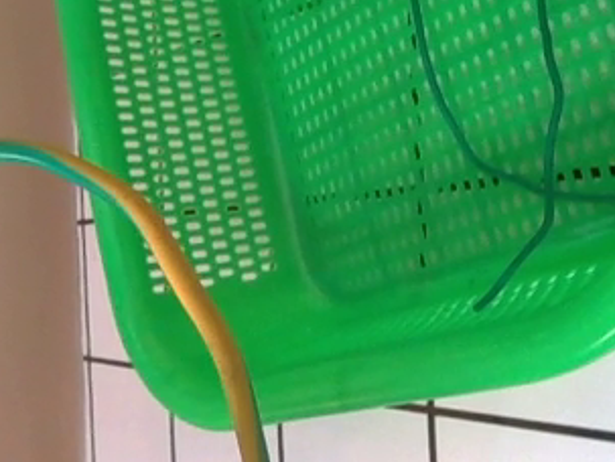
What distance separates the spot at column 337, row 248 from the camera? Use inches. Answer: 15.7 inches
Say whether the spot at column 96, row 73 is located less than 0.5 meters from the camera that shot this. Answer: Yes
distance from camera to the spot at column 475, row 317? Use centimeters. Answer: 28.6 centimeters
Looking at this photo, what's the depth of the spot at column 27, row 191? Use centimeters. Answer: 63.8 centimeters
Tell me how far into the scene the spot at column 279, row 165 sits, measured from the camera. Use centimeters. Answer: 41.9 centimeters
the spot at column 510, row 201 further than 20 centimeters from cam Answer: Yes
